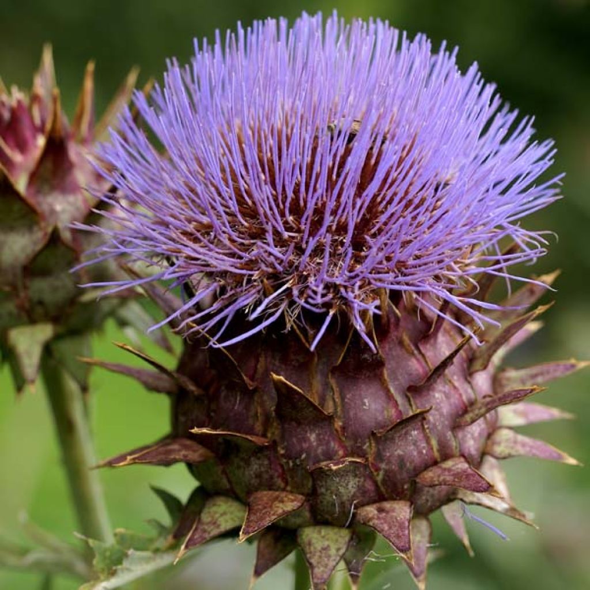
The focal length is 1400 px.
Query: Does the width of the purple floret exceed 0.05 m?
Result: Yes
Query: Say which is more distant from the camera: the green stem near (76, 450) or the spiky scale near (163, 454).
Result: The green stem
